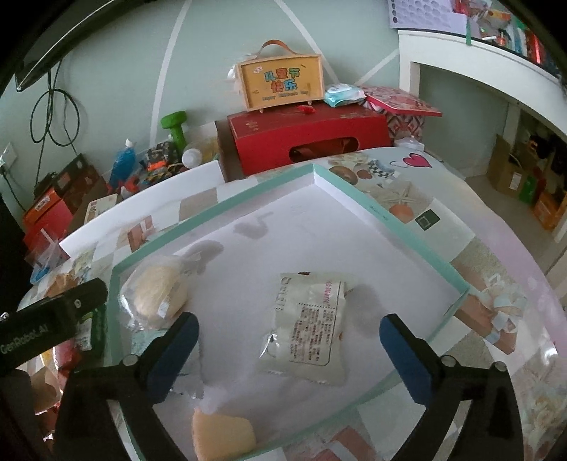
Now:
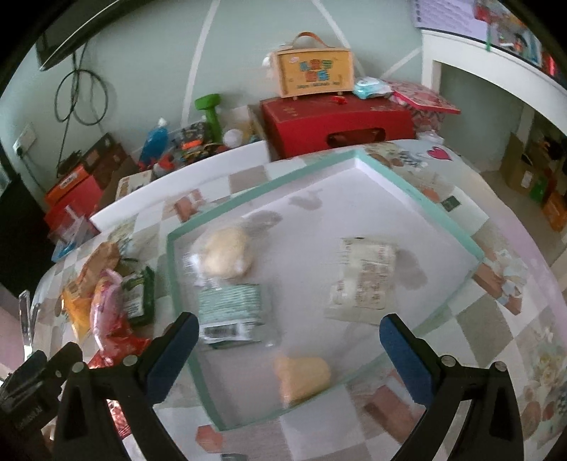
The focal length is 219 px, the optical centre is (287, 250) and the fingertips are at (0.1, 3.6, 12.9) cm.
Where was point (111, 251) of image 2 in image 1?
[66, 283]
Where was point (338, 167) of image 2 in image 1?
[293, 185]
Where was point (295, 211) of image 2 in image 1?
[238, 241]
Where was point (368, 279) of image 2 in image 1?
[306, 329]
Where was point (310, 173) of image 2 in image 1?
[260, 194]
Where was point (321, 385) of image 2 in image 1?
[243, 449]
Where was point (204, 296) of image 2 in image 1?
[134, 338]
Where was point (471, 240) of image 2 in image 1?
[450, 267]
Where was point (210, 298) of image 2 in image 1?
[139, 340]
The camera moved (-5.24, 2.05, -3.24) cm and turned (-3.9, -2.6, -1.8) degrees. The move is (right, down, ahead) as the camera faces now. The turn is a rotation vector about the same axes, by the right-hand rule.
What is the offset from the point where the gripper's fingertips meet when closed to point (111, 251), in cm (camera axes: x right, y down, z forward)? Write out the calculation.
Match in image 1: (66, 283)
Lens distortion: too large to triangulate
Depth ~ 22.2 cm
Right of the camera ~ -23.6 cm
Down from the camera ~ 0.2 cm
From the fingertips = (right, down, depth) - fingertips = (-23.6, 0.2, 22.2) - (0.1, 3.6, 12.9) = (-23.7, -3.4, 9.3) cm
Between the fingers? no
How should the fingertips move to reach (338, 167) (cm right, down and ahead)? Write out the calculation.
Match in image 1: (293, 185)
Lens distortion: too large to triangulate
Depth ~ 29.6 cm
Right of the camera ~ 7.4 cm
Down from the camera ~ -12.1 cm
From the fingertips = (right, down, depth) - fingertips = (7.4, -12.1, 29.6) - (0.1, 3.6, 12.9) = (7.3, -15.7, 16.7) cm
Between the fingers? no
